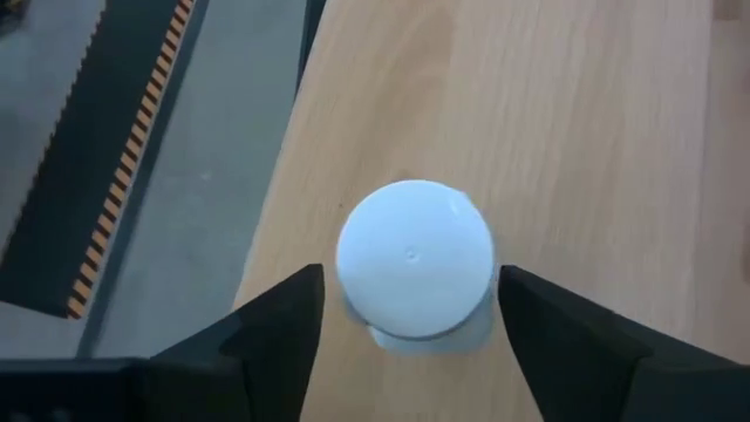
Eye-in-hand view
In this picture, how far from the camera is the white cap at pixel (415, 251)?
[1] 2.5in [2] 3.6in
2
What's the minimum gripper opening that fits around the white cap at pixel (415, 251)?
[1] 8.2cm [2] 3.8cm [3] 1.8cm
2
